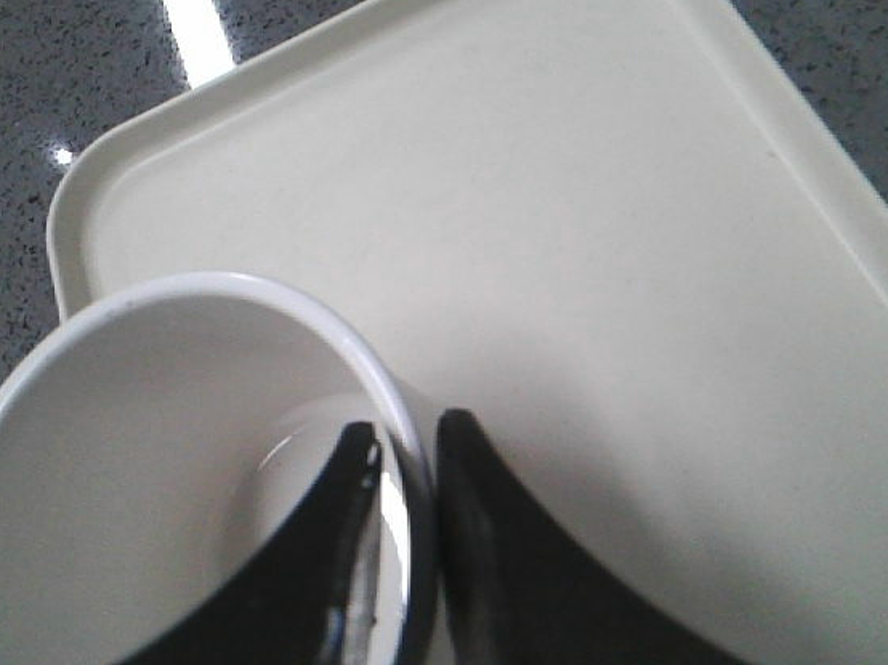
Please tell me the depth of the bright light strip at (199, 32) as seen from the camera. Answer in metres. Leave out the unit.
0.294
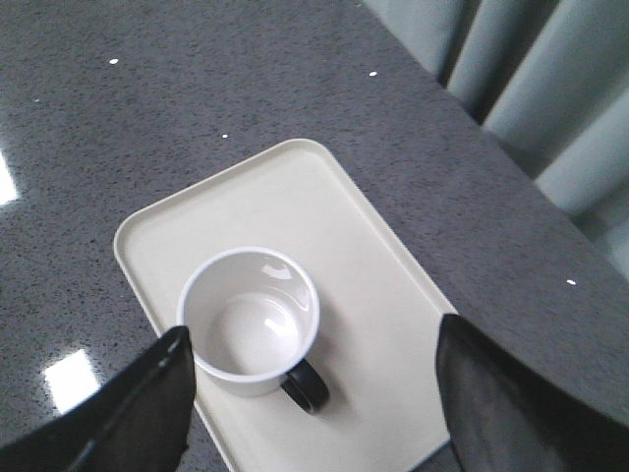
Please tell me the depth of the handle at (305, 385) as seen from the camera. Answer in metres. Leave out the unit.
0.315
